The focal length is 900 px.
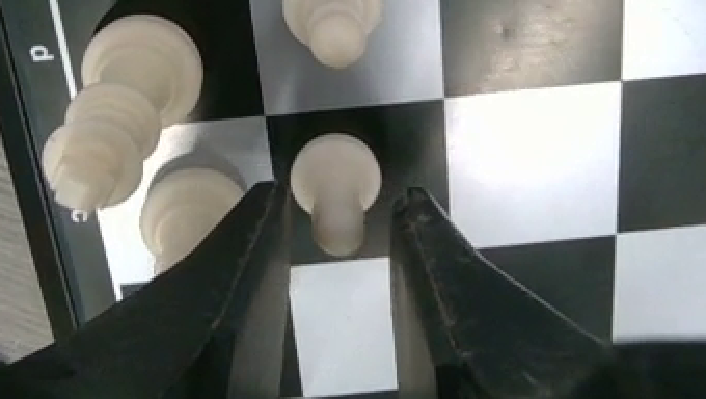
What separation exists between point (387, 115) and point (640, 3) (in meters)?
0.05

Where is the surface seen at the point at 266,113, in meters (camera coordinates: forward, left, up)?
(0.157, 0.015, 0.015)

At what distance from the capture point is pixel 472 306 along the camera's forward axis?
9.2cm

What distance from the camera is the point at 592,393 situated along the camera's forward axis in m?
0.04

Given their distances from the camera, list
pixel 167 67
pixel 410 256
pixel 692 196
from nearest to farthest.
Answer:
pixel 410 256
pixel 167 67
pixel 692 196

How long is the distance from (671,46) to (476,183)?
0.04m

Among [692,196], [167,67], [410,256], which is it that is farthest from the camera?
[692,196]

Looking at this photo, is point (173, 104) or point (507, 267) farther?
point (507, 267)

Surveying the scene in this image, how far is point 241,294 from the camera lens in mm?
96

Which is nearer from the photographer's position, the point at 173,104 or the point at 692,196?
the point at 173,104

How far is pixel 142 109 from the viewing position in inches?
4.99

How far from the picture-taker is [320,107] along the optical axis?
0.16 meters

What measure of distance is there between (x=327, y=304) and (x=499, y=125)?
0.05 metres

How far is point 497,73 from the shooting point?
155 mm

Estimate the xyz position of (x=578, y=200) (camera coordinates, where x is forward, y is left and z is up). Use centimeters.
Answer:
(16.9, -4.2, 0.0)

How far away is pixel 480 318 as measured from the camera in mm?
89

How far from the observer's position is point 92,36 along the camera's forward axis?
148 millimetres

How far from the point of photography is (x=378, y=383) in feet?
0.61

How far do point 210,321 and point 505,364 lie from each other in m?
0.03

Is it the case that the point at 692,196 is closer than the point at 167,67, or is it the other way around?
the point at 167,67

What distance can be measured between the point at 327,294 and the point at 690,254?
0.07 meters

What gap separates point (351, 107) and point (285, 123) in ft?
0.04

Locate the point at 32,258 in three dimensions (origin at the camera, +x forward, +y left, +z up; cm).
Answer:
(17.1, 6.0, -1.1)
